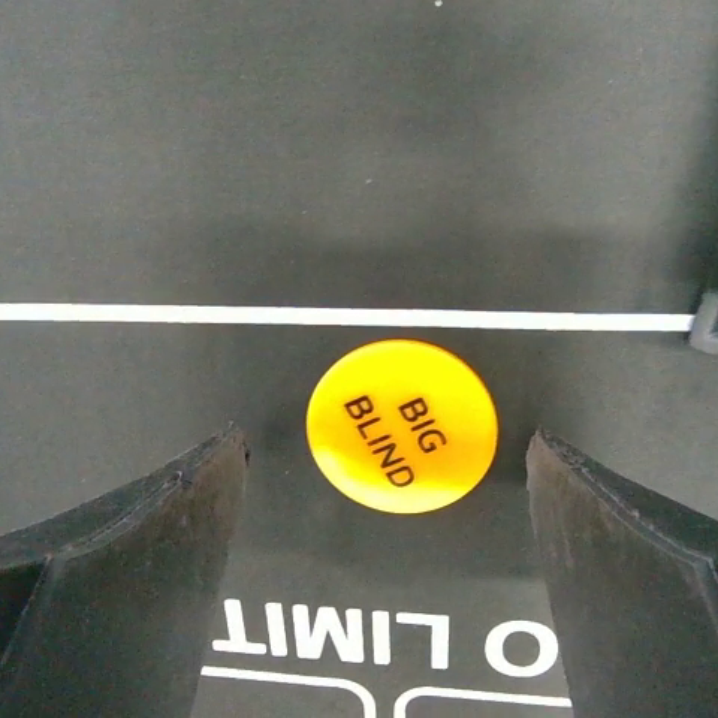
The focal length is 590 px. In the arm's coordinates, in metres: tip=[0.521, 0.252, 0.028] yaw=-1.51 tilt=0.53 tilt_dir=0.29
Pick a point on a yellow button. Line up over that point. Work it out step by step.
Yellow button: pixel (400, 418)
Where the gripper would land: (385, 437)
Offset right in the image ≈ 0.004 m
Offset up in the image ≈ 0.006 m
Image right, in the arm's axes = (cos(yaw), sin(yaw)) = (cos(-1.51), sin(-1.51)) = (0.061, -0.998)
Image up, in the arm's axes = (-sin(yaw), cos(yaw)) = (0.998, 0.061)
Move = offset right × image right + offset up × image up = 0.004 × (0.061, -0.998) + 0.006 × (0.998, 0.061) = (0.006, -0.004) m
New position = tip + move = (0.521, 0.252) + (0.006, -0.004) = (0.527, 0.248) m
Length of the move = √(0.006² + (-0.004)²) = 0.007 m
Lined up to begin with (within 0.02 m)? 0.007 < 0.02, so yes
